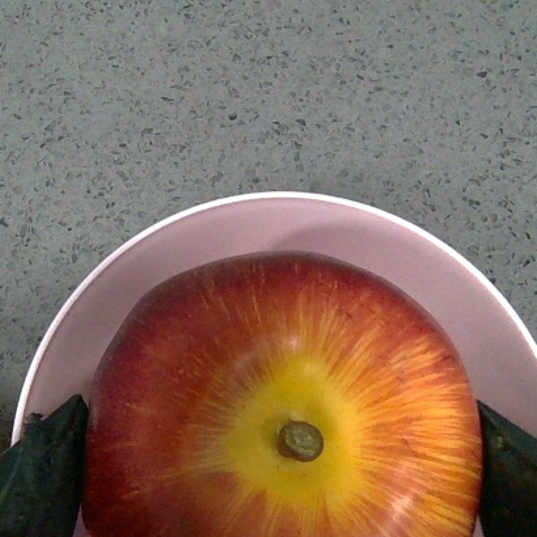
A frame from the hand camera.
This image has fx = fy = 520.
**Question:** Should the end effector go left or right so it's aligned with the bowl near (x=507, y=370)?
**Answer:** Right.

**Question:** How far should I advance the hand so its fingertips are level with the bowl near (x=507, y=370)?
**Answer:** 0.015 m.

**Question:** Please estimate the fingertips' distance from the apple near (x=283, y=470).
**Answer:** 0.023 m.

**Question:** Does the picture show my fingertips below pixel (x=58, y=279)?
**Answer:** Yes.

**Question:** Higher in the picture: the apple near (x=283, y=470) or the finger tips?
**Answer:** The finger tips.

